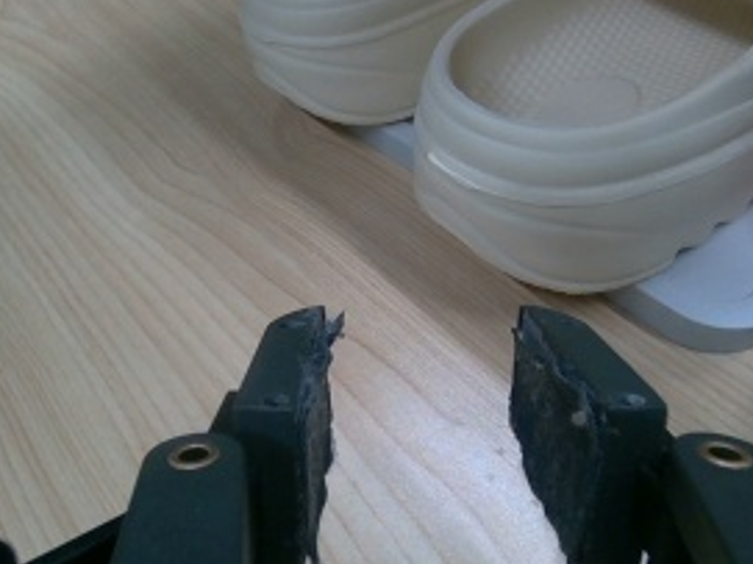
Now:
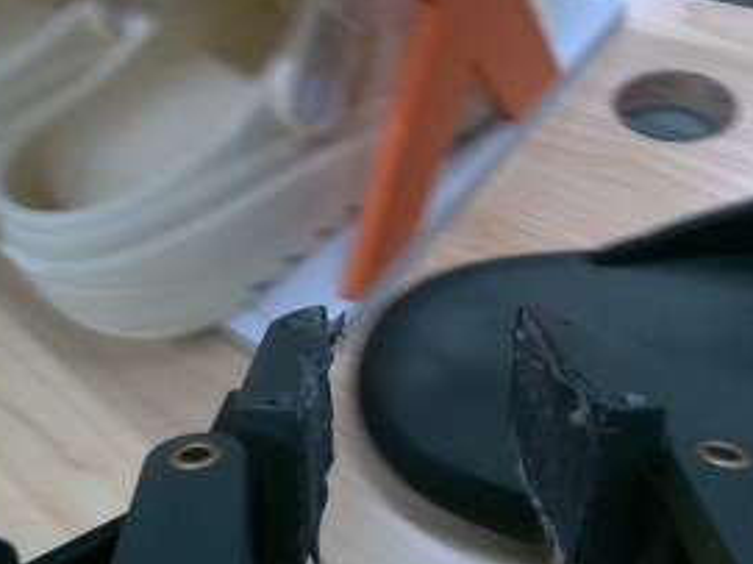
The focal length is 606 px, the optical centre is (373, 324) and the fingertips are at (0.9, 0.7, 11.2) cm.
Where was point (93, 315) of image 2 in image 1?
[513, 250]
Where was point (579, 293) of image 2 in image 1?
out of view
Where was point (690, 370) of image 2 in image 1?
out of view
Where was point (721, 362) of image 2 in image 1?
out of view
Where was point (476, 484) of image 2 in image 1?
out of view
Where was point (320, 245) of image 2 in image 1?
[744, 217]
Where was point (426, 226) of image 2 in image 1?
out of view
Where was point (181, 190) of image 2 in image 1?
[692, 119]
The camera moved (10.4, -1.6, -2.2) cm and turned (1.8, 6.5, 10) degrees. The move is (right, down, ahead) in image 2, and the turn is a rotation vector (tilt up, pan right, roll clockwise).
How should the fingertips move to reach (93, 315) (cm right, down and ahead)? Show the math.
Same point in image 1: (513, 250)
Lens distortion: small
Corrected for the turn = (513, 250) rotated by (-1.8, -6.5, -10) degrees = (429, 254)
Disparity in x = 429 - 93 = 336 px
Pixels from centre = 429 - 373 = 56 px
Depth = (focal length · move right - pixels from centre · move ahead) / disparity = (606 · 10.4 - 56 · (-2.2)) / 336 = (6302.4 - (-123.2)) / 336 = 6425.6 / 336 = 19.1 cm
Right of the camera = (x - centre x) · depth / focal length = (93 - 373) · 19.1 / 606 = -8.8 cm
Down from the camera = (y - centre y) · depth / focal length = (315 - 324) · 19.1 / 606 = -0.3 cm
From the fingertips = (right, down, depth) - fingertips = (-8.8, -0.3, 19.1) - (0.9, 0.7, 11.2) = (-9.7, -1.0, 7.9) cm
Between the fingers? no
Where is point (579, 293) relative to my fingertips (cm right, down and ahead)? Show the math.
Same point in image 1: out of view, so can't triangulate
Depth ≈ 17.6 cm
Right of the camera = (x - centre x) · depth / focal length = (579 - 373) · 17.6 / 606 = 6.0 cm
Down from the camera = (y - centre y) · depth / focal length = (293 - 324) · 17.6 / 606 = -0.9 cm
From the fingertips = (right, down, depth) - fingertips = (6.0, -0.9, 17.6) - (0.9, 0.7, 11.2) = (5.1, -1.6, 6.4) cm
Between the fingers? no
